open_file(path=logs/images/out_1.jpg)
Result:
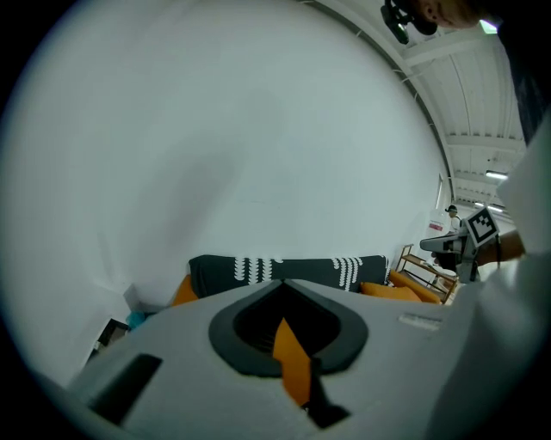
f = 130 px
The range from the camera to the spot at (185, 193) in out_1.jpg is 0.466 meters.
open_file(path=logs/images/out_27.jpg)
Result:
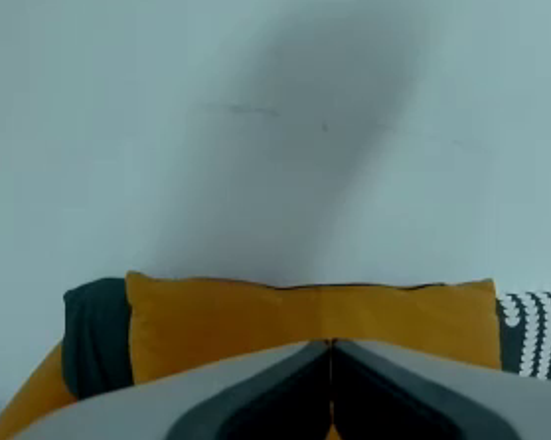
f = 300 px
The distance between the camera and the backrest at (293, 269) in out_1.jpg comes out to 0.650 meters.
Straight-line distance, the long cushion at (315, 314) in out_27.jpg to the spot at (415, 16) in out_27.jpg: 0.469 meters.
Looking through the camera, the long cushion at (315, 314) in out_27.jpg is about 0.359 meters away.
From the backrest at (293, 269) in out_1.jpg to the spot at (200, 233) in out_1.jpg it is 0.487 meters.
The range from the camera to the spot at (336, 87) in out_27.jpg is 0.403 meters.
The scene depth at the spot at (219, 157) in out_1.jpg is 0.478 meters.
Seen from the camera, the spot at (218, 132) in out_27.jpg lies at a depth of 0.415 meters.
